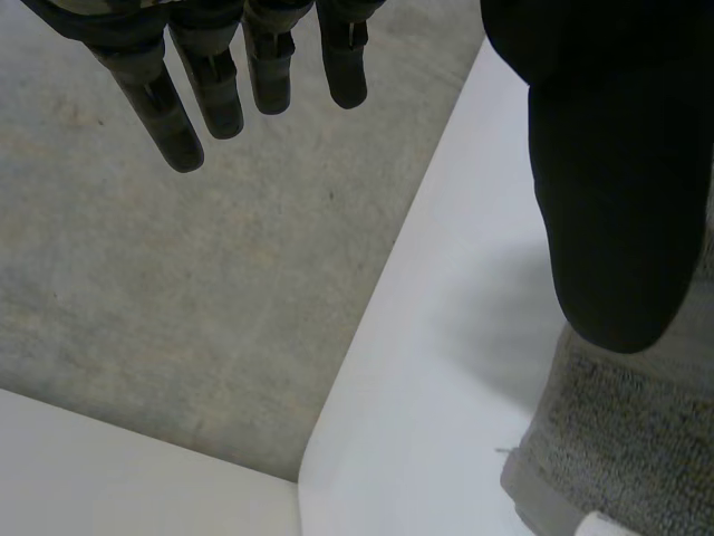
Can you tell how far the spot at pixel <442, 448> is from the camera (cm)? 28.2 cm.
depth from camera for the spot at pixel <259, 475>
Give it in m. 0.542 m.
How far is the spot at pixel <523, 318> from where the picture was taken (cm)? 25.8 cm.
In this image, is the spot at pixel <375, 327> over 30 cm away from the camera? Yes.
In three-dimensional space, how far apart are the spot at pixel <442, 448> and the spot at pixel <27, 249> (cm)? 49.7 cm.
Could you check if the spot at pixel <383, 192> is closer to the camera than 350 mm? No.
